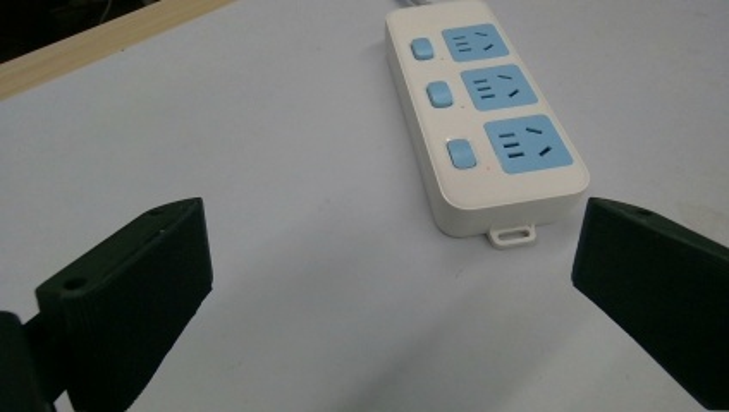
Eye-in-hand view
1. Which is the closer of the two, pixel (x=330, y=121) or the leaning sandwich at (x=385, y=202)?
I can't tell, because I don't see any leaning sandwich.
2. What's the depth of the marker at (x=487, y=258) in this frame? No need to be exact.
I don't see the marker anywhere in the frame.
3. What's the depth of pixel (x=666, y=141) in this frame? No need to be exact.
214mm
